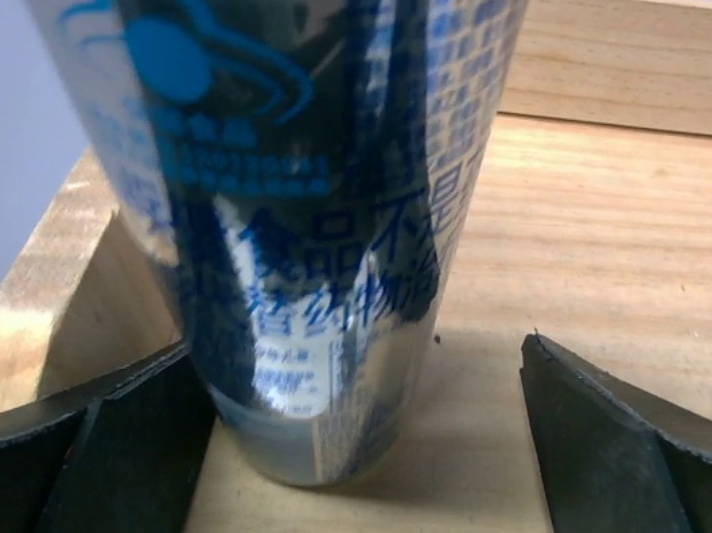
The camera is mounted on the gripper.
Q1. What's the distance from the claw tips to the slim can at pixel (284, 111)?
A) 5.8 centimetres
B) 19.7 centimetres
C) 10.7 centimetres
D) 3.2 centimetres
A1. C) 10.7 centimetres

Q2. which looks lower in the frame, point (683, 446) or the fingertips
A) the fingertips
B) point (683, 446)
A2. B) point (683, 446)

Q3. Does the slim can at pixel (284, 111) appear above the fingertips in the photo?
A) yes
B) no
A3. A) yes

